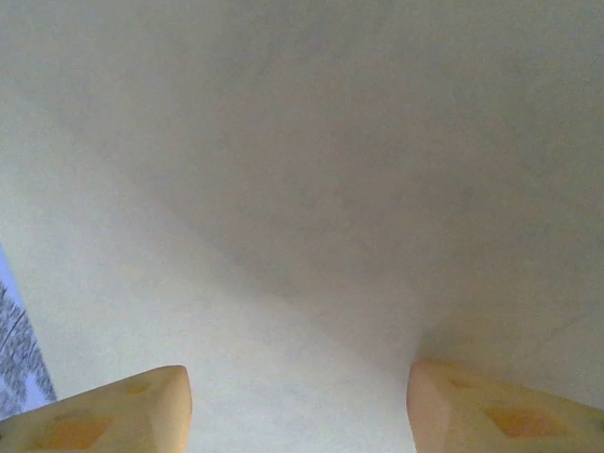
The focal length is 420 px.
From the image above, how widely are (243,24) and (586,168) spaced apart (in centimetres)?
7.1

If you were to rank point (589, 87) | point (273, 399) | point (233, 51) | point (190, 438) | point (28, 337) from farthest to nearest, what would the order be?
1. point (28, 337)
2. point (190, 438)
3. point (273, 399)
4. point (233, 51)
5. point (589, 87)

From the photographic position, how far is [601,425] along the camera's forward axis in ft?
0.210

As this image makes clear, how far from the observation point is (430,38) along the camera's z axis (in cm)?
7.5

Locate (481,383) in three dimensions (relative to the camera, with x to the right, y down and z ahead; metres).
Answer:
(0.034, 0.029, 0.079)

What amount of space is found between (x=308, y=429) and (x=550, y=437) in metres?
0.066

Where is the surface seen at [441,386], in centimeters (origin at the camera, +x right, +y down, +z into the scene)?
(2.6, 2.9, 7.8)

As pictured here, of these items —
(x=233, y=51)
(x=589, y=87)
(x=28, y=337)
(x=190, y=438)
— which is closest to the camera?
(x=589, y=87)

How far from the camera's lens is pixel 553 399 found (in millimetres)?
72

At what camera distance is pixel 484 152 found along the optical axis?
77 millimetres

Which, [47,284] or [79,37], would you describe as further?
[47,284]

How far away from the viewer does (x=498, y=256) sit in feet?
0.264

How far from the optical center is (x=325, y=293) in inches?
3.89

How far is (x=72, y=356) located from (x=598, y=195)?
0.165m

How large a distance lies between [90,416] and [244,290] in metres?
0.047

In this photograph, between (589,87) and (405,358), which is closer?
(589,87)

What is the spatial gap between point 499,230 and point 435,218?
0.038ft

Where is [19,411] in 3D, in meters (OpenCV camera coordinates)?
(-0.124, 0.081, 0.181)

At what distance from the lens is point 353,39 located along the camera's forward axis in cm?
8.1

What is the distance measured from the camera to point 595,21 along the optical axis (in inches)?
2.56

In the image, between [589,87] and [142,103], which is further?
[142,103]

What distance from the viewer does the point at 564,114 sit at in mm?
70
